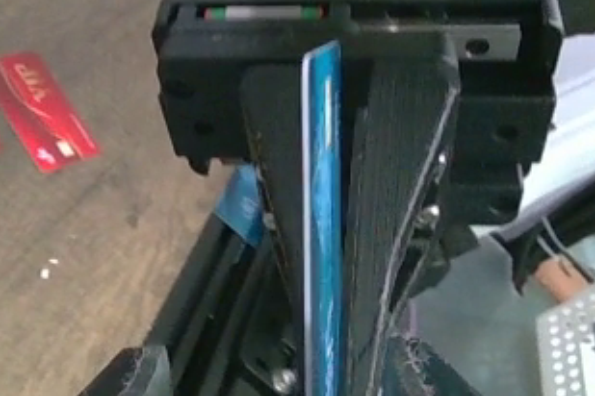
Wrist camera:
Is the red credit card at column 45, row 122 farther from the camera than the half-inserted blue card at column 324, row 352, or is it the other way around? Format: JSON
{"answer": "red credit card"}

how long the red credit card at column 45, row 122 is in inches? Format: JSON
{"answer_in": 3.3}

